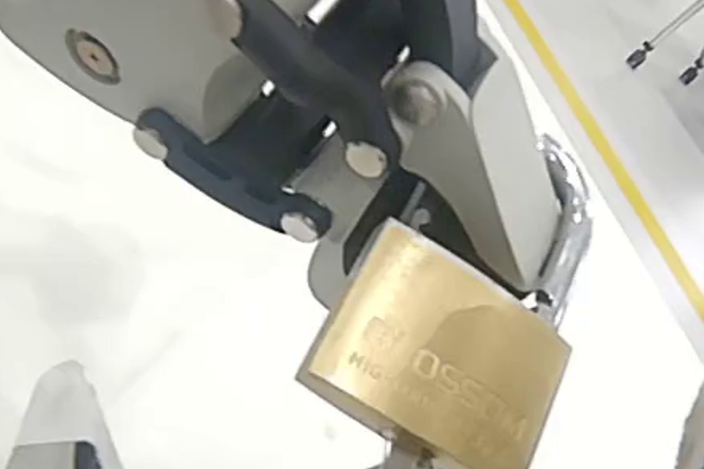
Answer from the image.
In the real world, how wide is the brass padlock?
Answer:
Approximately 0.043 metres.
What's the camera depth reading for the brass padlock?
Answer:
Approximately 0.132 metres.
